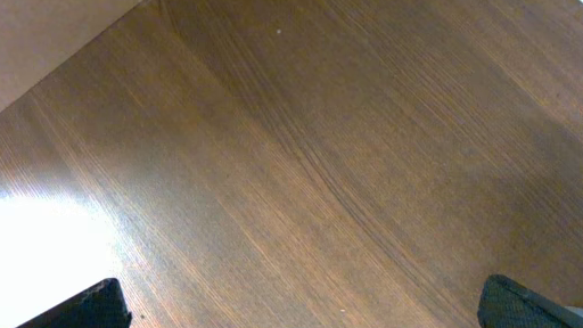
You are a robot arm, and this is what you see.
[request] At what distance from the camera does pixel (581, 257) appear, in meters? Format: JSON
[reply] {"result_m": 0.41}
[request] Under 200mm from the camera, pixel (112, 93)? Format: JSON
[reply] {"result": false}
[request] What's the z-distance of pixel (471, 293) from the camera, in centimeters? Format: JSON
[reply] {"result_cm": 41}
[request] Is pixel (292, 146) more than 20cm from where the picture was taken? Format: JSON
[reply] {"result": true}
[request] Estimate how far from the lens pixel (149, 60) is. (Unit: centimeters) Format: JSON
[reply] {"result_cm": 50}
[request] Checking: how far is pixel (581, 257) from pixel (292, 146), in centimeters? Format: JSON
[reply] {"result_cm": 36}
